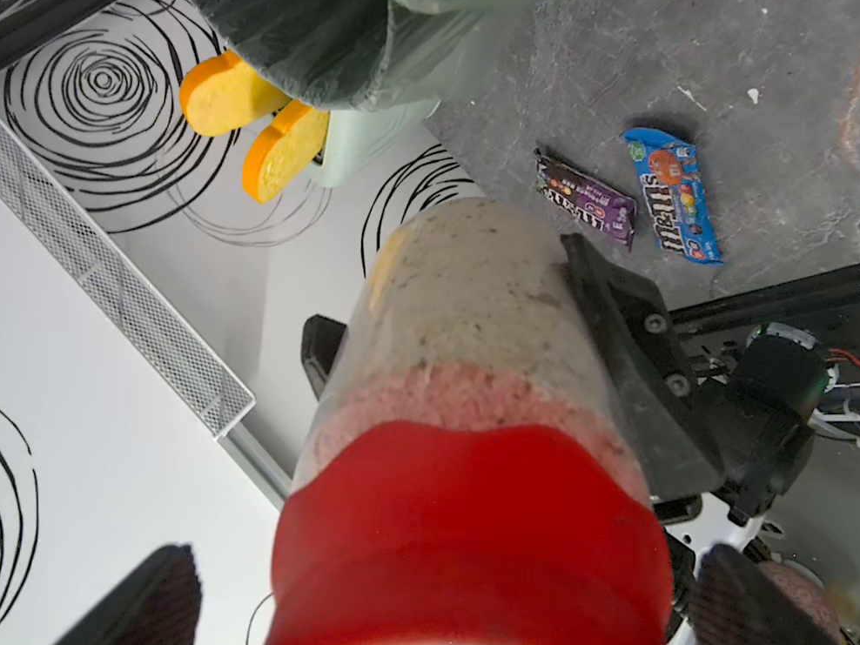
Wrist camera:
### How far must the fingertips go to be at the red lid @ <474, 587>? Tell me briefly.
The red lid @ <474, 587> lies roughly 2.5 centimeters from the fingertips.

